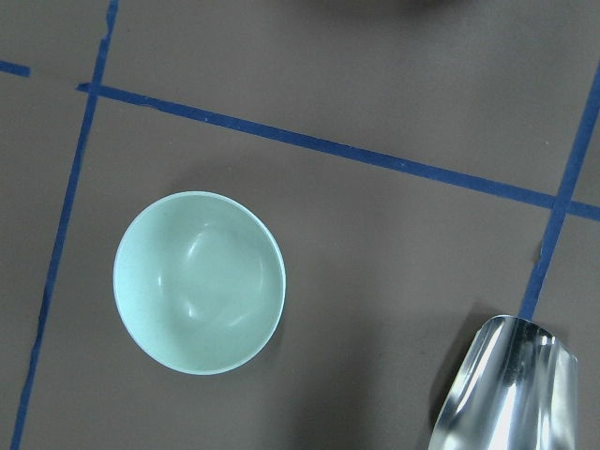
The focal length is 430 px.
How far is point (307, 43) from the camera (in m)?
0.35
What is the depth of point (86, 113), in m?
0.40
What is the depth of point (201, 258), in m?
0.37
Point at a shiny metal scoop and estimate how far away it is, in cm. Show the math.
Location: (511, 400)
Endpoints: (454, 382), (576, 382)
Size in the image = 576 − 454 = 122 px
True size ≈ 8.5 cm
Distance from the camera = focal length × true size / size in the image = 430 × 8.5 / 122 = 30.0 cm
